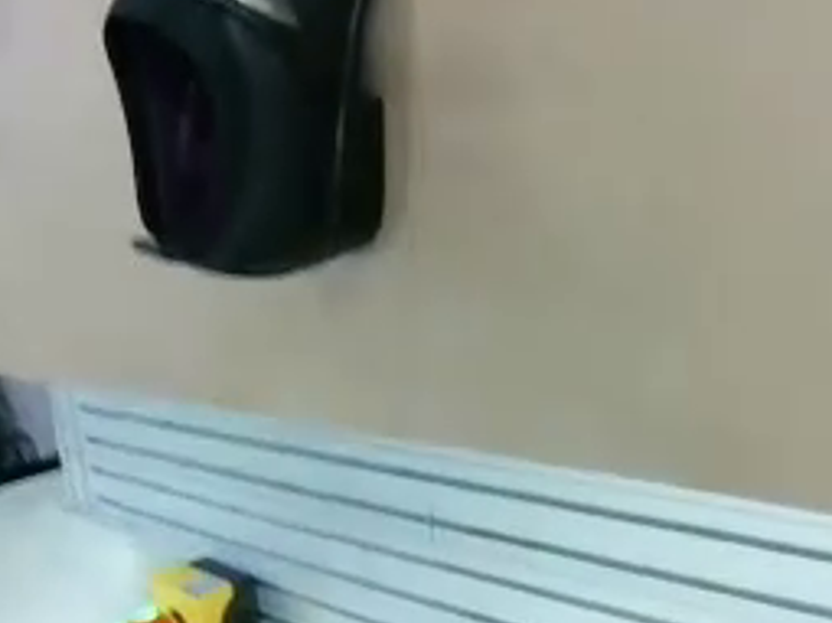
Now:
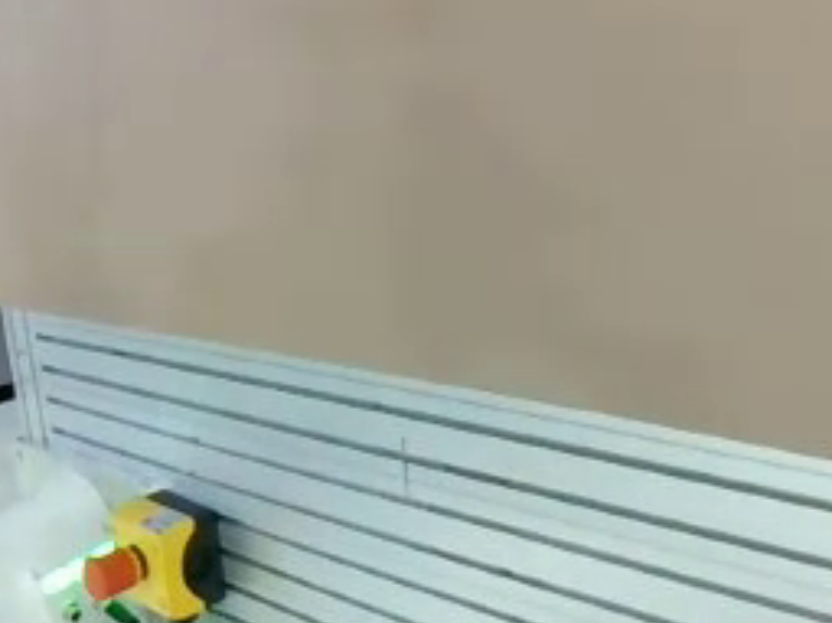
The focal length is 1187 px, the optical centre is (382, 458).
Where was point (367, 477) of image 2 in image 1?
[398, 542]
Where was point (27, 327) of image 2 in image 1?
[72, 400]
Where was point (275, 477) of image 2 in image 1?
[312, 543]
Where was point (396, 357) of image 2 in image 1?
[411, 424]
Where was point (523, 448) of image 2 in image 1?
[546, 511]
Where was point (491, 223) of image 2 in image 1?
[495, 293]
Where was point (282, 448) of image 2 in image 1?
[316, 515]
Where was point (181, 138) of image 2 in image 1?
hidden
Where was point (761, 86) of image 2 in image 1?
[742, 152]
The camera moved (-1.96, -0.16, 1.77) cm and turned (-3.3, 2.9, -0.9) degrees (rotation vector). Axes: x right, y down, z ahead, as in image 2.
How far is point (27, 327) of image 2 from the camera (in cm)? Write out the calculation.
Match in image 1: (72, 400)
Lens distortion: too large to triangulate
Depth ≈ 105.6 cm
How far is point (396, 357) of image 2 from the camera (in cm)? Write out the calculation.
Match in image 1: (411, 424)
Lens distortion: small
Corrected for the turn = (411, 424) rotated by (3.3, -2.9, 0.9) degrees = (352, 355)
Parallax in x = 352 - 396 = -44 px
Pixels from centre = 352 - 382 = -30 px
Depth = (focal length * move right - pixels from centre * move ahead) / parallax = (1187 * (-1.96) - (-30) * 1.77) / (-44) = (-2326.52 - (-53.1)) / (-44) = -2273.42 / (-44) = 51.7 cm
